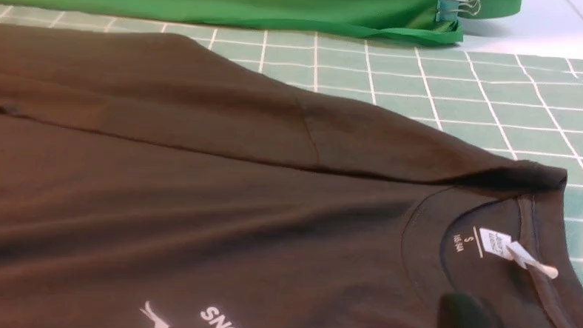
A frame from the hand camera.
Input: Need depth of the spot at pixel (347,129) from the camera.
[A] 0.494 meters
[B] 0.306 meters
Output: [A] 0.494 meters
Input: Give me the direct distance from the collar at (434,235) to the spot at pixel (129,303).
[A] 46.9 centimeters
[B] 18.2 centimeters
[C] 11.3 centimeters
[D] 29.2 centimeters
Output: [B] 18.2 centimeters
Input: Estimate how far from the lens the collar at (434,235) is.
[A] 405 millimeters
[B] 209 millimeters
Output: [A] 405 millimeters
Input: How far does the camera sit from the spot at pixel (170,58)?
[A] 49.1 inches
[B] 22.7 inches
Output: [B] 22.7 inches
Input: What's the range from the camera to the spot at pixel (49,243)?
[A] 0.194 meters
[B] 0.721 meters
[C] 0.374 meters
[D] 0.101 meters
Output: [C] 0.374 meters
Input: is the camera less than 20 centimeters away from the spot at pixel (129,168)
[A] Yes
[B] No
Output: [B] No
